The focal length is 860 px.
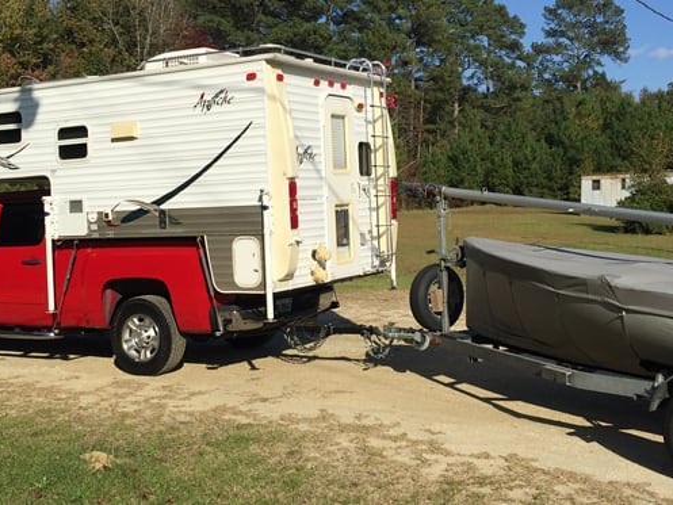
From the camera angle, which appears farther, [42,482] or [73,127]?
[73,127]

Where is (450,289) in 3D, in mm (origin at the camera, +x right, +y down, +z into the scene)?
(1040, 334, 7843)

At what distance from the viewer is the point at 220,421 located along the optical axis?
22.9 ft

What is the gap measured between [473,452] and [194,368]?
4.02m

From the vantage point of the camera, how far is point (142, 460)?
5907 millimetres

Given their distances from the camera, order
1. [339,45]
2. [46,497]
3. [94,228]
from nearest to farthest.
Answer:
[46,497] → [94,228] → [339,45]

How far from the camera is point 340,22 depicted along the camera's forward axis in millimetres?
60812

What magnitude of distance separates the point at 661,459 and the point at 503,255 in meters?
1.93

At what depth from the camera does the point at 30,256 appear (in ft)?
30.5

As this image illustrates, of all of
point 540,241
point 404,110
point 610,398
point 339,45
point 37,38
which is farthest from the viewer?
point 404,110

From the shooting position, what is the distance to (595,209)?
6.60 m

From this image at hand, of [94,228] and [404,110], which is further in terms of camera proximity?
[404,110]

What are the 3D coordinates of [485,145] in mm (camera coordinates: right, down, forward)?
(10160, -7296, 58492)

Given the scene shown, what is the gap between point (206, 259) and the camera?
8220 millimetres

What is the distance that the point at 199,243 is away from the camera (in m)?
8.25

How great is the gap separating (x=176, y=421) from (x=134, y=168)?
9.42 feet

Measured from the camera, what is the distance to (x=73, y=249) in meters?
9.00

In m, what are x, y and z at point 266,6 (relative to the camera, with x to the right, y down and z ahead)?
(-4.30, -15.04, 52.35)

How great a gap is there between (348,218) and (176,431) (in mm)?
3235

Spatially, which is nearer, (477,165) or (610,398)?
(610,398)

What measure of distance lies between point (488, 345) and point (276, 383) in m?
2.30

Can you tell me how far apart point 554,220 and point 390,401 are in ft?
110

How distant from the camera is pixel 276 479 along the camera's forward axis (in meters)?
5.48
